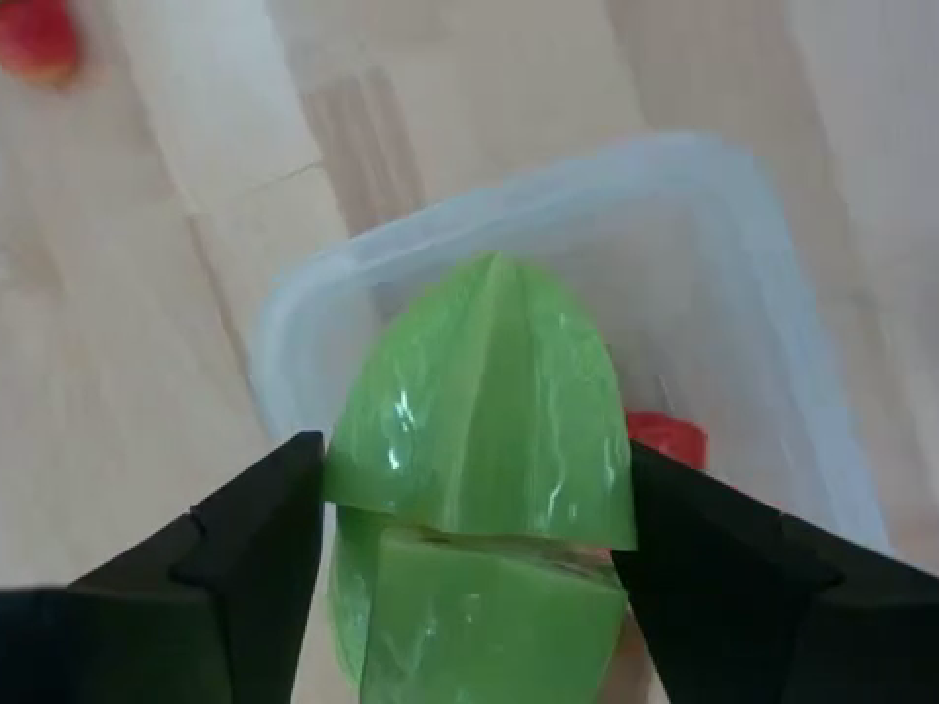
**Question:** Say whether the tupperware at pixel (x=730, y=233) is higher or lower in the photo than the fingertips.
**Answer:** In the photo, the tupperware at pixel (x=730, y=233) appears higher than the fingertips.

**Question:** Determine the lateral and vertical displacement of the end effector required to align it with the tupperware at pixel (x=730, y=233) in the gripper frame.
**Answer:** To line the gripper up with the tupperware at pixel (x=730, y=233) in its own frame, it should move 8.4cm right and 2.6cm up.

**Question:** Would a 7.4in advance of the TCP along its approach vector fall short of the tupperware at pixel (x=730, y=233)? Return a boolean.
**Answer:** false

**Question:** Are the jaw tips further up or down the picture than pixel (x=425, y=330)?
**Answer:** In the picture, the jaw tips appear further down.

